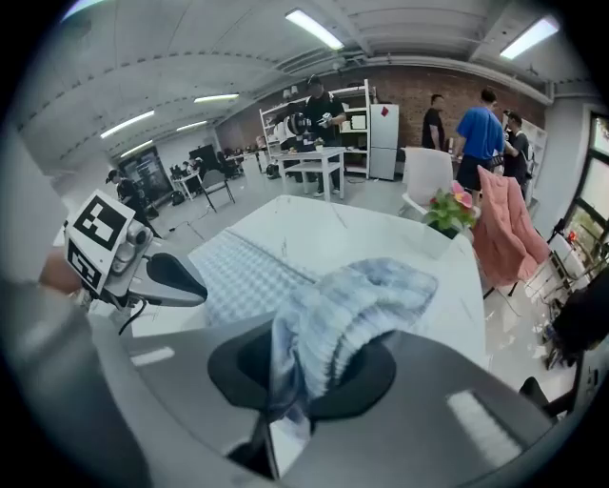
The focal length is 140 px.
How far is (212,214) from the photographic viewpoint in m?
2.555

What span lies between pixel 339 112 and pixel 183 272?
222.7cm

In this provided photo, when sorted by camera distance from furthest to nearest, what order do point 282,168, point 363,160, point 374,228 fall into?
point 363,160 → point 282,168 → point 374,228

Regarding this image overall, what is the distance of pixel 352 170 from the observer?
3.070 m

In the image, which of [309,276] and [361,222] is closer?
[309,276]

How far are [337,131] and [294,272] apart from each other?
2130mm

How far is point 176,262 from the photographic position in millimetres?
162

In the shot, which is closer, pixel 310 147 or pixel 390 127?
pixel 310 147

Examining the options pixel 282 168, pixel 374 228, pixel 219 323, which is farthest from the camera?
pixel 282 168

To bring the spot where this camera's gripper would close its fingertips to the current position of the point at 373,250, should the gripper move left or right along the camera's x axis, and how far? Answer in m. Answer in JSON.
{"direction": "right", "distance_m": 0.155}

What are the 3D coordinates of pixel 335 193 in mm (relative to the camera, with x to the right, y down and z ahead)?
(484, -812, 2444)

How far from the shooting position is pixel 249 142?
15.335 ft

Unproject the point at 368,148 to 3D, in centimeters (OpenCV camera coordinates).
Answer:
(122.1, -182.5, 248.3)

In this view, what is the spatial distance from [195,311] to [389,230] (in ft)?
1.621

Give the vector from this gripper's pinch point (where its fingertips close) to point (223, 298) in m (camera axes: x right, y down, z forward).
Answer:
(-0.165, 0.068, 0.147)

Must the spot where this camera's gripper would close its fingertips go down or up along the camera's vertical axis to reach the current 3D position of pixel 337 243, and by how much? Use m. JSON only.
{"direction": "up", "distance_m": 0.042}

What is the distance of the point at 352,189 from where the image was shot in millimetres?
2542

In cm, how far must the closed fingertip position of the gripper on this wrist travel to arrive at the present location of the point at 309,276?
16.4

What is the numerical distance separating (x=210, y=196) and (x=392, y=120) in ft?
15.519

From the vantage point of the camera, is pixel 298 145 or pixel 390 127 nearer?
pixel 298 145

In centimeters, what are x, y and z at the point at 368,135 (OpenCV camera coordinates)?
(118.4, -201.2, 232.6)

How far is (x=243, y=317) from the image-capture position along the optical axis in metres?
0.220

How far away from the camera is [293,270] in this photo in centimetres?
28.8

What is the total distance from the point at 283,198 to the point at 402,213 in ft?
3.120

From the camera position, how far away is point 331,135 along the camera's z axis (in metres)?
1.683

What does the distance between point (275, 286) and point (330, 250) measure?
0.477 ft

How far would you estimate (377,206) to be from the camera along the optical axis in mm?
1947
